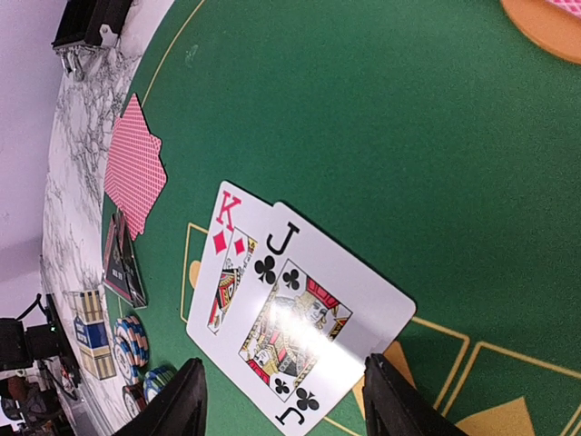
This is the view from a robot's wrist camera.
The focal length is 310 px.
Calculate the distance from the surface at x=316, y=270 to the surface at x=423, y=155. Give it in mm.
52
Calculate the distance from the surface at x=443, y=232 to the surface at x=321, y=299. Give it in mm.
48
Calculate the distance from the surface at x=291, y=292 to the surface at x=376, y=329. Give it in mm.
35
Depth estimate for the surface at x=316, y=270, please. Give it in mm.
108
